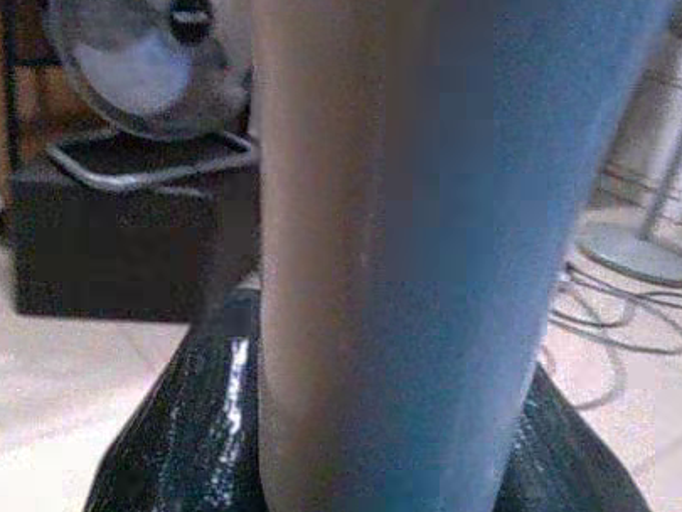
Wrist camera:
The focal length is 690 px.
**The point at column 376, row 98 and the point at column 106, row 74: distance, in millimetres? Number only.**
1115

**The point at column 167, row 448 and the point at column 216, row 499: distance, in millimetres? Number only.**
7

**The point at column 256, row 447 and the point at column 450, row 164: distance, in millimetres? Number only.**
30

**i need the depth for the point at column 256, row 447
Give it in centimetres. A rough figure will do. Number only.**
6

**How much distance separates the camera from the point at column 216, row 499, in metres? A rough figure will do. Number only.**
0.06

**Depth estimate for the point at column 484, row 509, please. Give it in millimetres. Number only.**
58

